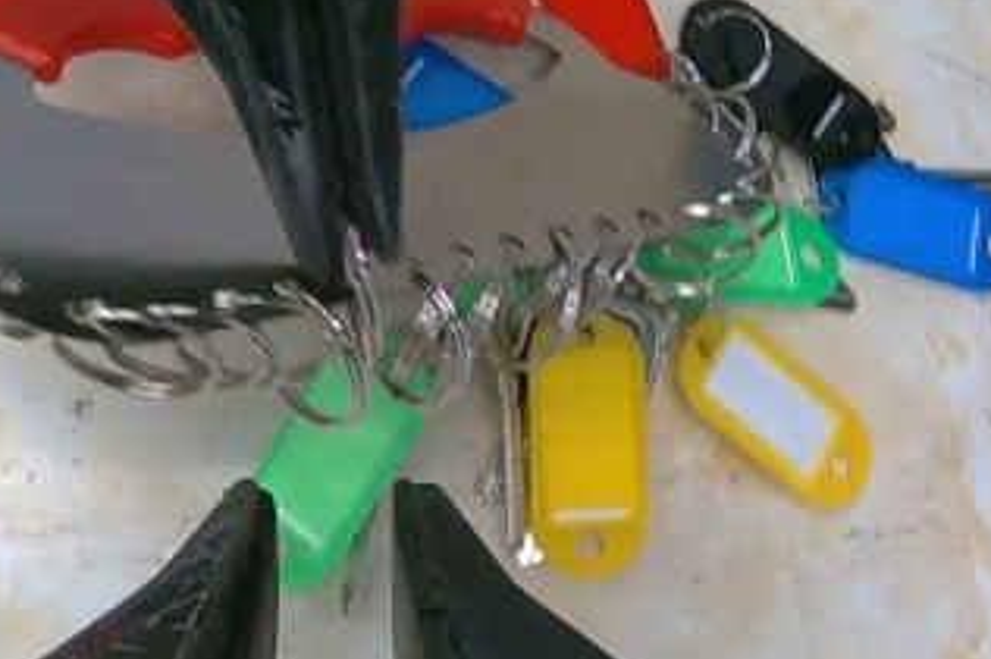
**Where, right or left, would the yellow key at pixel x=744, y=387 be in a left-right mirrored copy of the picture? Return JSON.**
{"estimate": "left"}

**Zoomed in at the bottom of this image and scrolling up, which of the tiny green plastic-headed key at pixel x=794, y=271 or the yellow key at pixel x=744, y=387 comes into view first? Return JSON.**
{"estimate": "the yellow key"}

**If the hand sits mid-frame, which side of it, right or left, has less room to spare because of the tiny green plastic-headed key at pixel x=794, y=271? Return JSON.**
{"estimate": "right"}

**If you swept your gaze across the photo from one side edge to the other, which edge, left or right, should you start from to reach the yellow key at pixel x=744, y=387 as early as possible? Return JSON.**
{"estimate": "right"}

